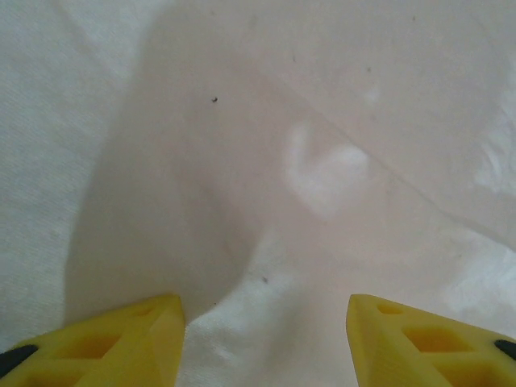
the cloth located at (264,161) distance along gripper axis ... 35 mm.
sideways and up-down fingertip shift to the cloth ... 0 mm right / 34 mm up.
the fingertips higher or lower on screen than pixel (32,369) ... Higher.
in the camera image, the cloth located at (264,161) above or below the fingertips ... Above.
